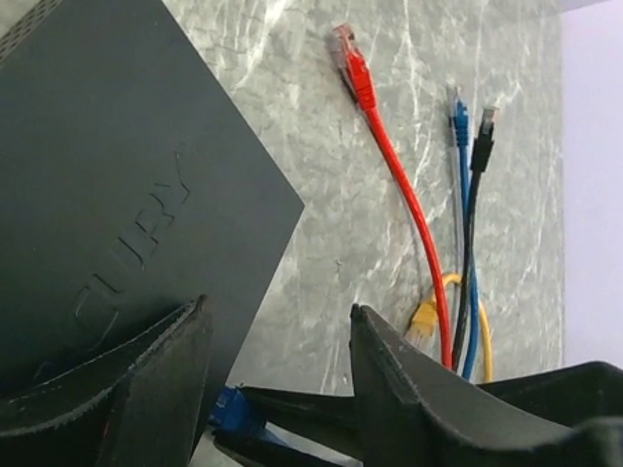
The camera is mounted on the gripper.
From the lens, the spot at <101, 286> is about 12.5 cm away.
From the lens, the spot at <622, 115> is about 75.6 cm away.
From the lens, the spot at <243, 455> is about 16.8 cm away.
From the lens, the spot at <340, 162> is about 26.7 cm away.
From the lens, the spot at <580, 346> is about 75.1 cm away.
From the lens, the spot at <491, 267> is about 46.6 cm away.
